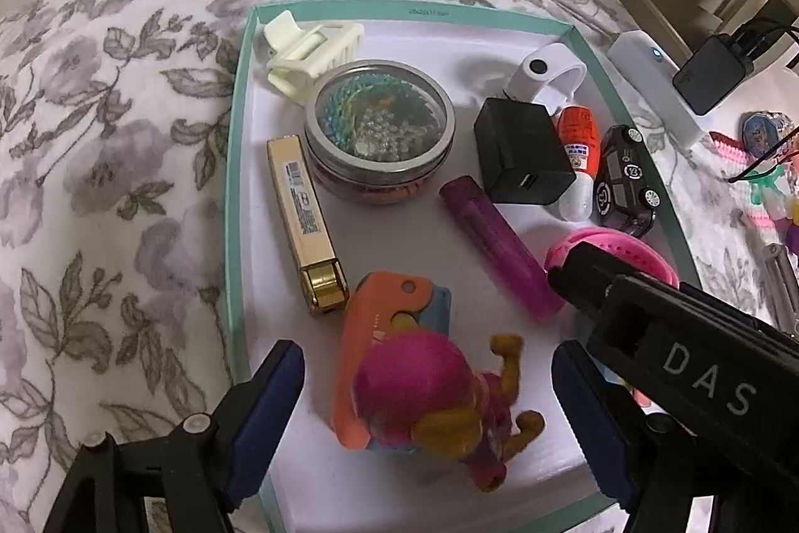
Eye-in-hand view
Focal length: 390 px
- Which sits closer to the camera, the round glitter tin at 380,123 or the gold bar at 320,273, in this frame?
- Going with the gold bar.
